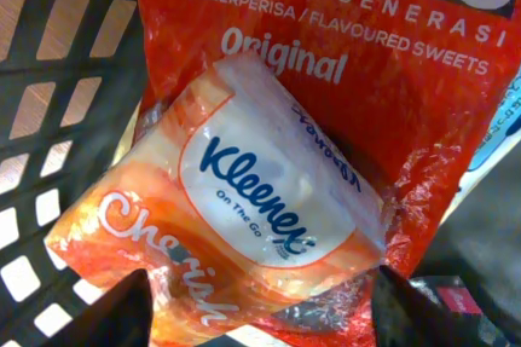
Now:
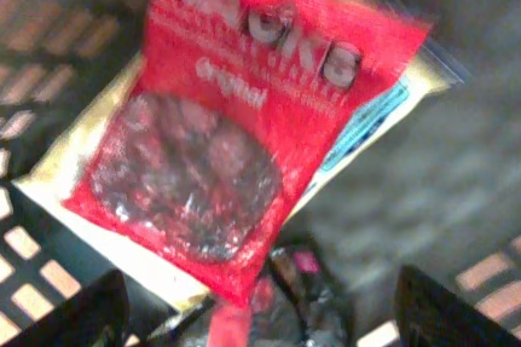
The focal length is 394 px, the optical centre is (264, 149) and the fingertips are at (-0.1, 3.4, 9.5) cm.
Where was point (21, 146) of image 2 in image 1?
[74, 181]
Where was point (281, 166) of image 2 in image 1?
[396, 177]
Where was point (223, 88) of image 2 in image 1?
[269, 66]
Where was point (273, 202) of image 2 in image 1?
[392, 242]
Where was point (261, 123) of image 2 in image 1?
[348, 111]
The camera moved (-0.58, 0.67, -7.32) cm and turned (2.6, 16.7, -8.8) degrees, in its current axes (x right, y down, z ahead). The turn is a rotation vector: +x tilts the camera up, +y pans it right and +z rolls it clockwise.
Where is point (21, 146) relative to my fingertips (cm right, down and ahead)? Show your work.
Same point in image 1: (74, 181)
Lens distortion: small
Without the rotation = (74, 181) rotated by (-2.6, -16.7, 8.8) degrees = (-102, 162)
Shift in x = -102 - 21 = -123 px
Pixels from centre = -102 - 264 = -366 px
Depth = (focal length * move right - pixels from centre * move ahead) / shift = (394 * (-0.58) - (-366) * (-7.32)) / (-123) = (-228.52 - 2679.12) / (-123) = -2907.64 / (-123) = 23.6 cm
Right of the camera ~ -14.7 cm
Down from the camera ~ -0.2 cm
From the fingertips = (right, down, depth) - fingertips = (-14.7, -0.2, 23.6) - (-0.1, 3.4, 9.5) = (-14.6, -3.6, 14.1) cm
Between the fingers? no
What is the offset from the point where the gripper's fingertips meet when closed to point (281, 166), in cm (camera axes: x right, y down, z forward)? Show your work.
Same point in image 1: (396, 177)
Lens distortion: small
Without the rotation = (396, 177) rotated by (-2.6, -16.7, 8.8) degrees = (270, 204)
Shift in y = 204 - 166 = 38 px
Pixels from centre = 204 - 149 = 55 px
Depth = (focal length * move down - pixels from centre * move ahead) / shift = (394 * 0.67 - 55 * (-7.32)) / 38 = (263.98 - (-402.6)) / 38 = 666.58 / 38 = 17.5 cm
Right of the camera = (x - centre x) * depth / focal length = (281 - 264) * 17.5 / 394 = 0.8 cm
Down from the camera = (y - centre y) * depth / focal length = (166 - 149) * 17.5 / 394 = 0.8 cm
From the fingertips = (right, down, depth) - fingertips = (0.8, 0.8, 17.5) - (-0.1, 3.4, 9.5) = (0.9, -2.6, 8.0) cm
Between the fingers? no
